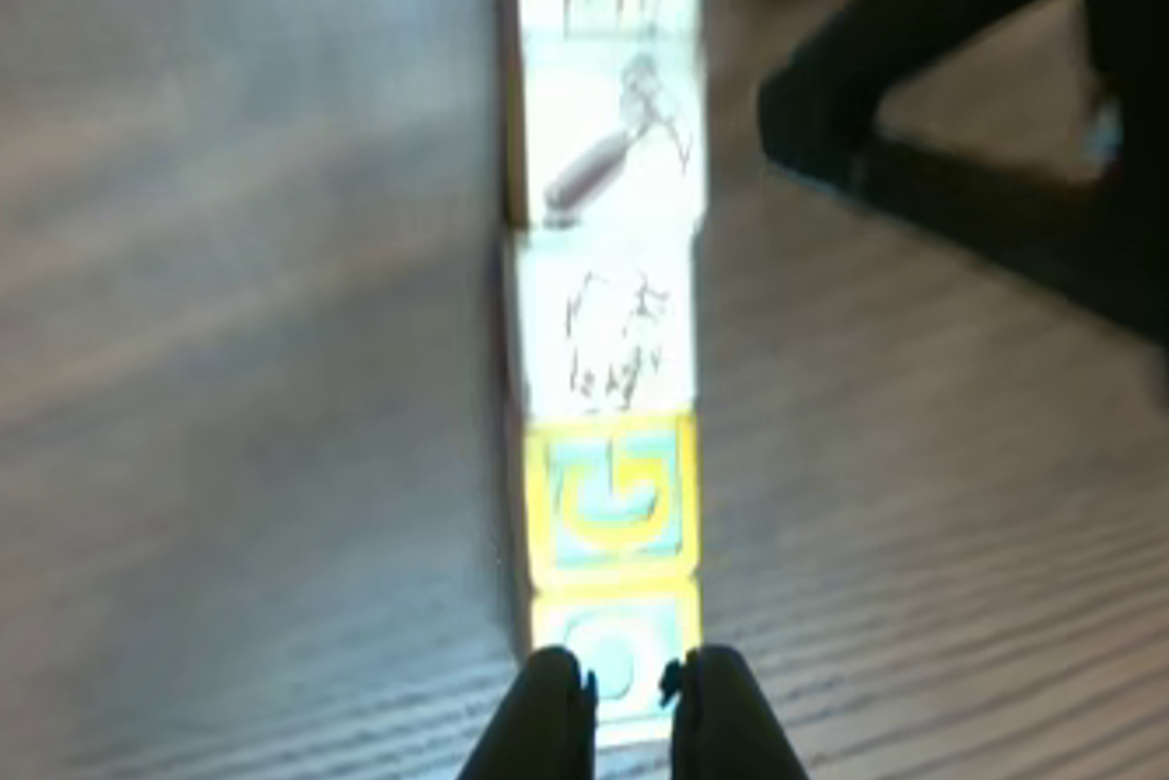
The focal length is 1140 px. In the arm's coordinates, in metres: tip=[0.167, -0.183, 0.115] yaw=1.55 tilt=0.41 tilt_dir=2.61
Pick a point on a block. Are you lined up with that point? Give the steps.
Block: pixel (607, 463)
Going straight down, the gripper lands at: (482, 417)
Offset right in the image ≈ 0.018 m
Offset up in the image ≈ -0.002 m
Image right, in the arm's axes = (cos(yaw), sin(yaw)) = (cos(1.55), sin(1.55)) = (0.021, 1.000)
Image up, in the arm's axes = (-sin(yaw), cos(yaw)) = (-1.000, 0.021)
Move = offset right × image right + offset up × image up = 0.018 × (0.021, 1.000) + (-0.002) × (-1.000, 0.021) = (0.002, 0.018) m
Goal = tip + move = (0.167, -0.183) + (0.002, 0.018) = (0.169, -0.165) m
Distance to move = √(0.002² + 0.018²) = 0.018 m
Lined up (within 0.02 m)? 0.018 < 0.02, so yes
